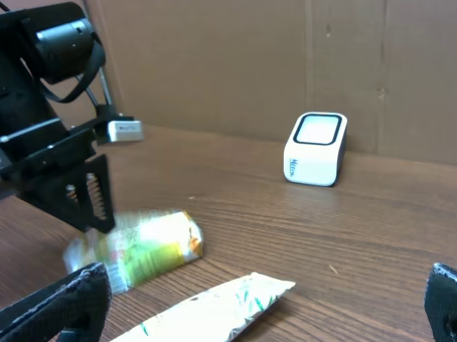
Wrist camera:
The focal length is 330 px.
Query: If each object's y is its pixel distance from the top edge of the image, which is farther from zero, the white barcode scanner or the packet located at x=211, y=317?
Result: the packet
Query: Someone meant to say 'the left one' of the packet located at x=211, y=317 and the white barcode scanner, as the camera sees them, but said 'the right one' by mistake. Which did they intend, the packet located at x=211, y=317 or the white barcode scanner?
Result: the packet
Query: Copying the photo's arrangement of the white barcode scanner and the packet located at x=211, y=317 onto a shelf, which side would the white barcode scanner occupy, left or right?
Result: right
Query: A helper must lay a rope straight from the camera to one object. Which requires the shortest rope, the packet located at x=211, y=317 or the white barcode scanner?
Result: the packet
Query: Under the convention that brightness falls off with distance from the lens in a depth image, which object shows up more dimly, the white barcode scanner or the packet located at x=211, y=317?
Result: the white barcode scanner
